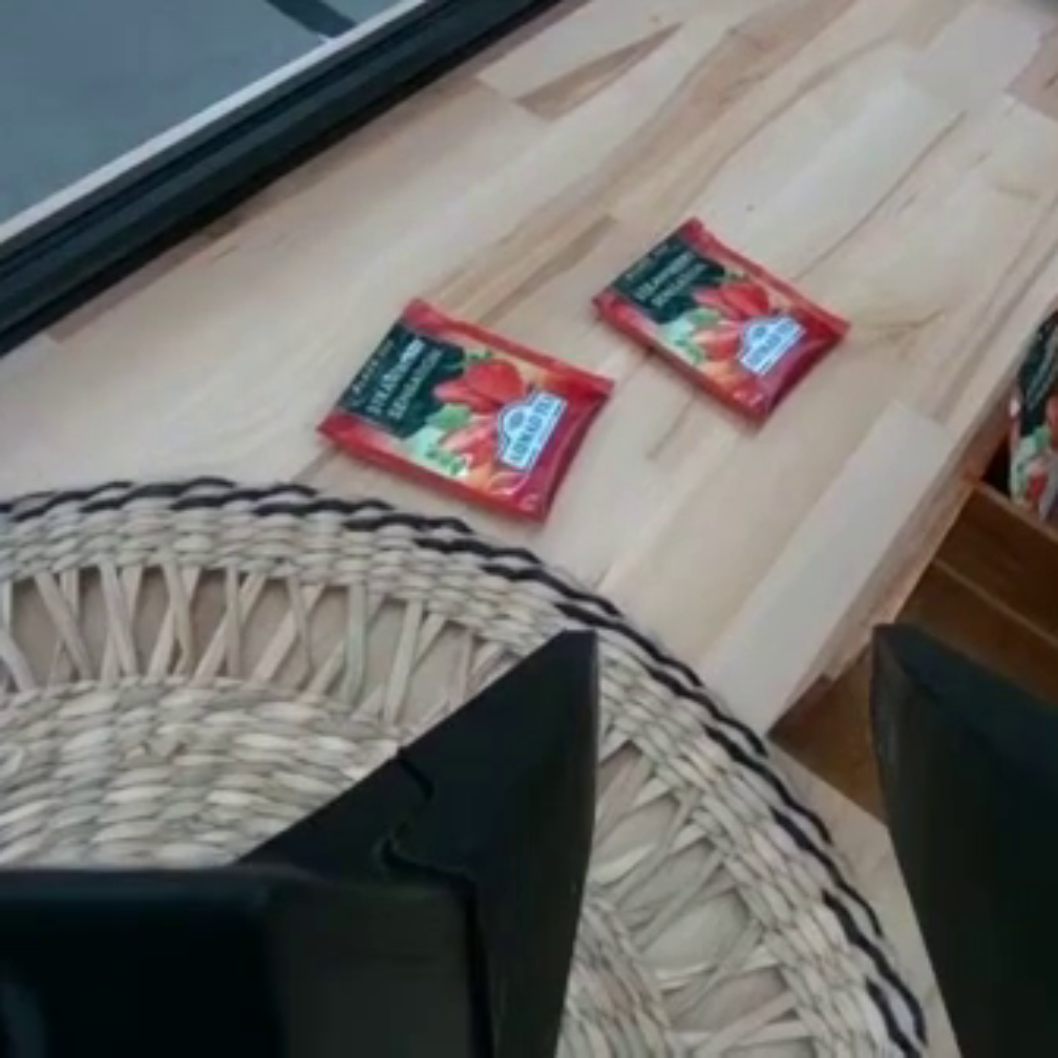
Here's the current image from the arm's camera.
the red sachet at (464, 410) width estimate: 7.3 cm
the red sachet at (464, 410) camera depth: 32.5 cm
